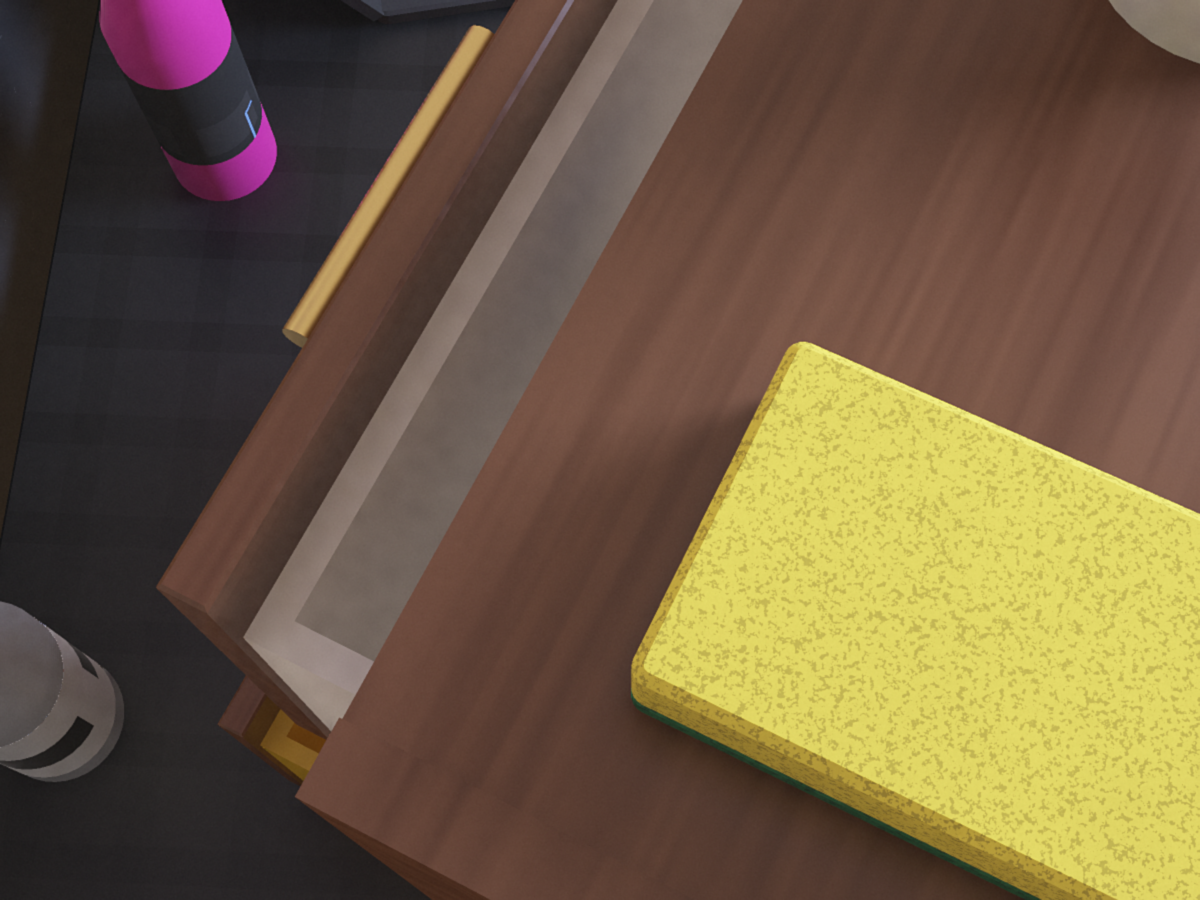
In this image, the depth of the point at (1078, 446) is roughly 12 in.
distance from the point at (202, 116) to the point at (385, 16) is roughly 6 in
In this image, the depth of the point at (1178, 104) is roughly 13 in.
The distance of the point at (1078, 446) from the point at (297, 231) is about 26 in.
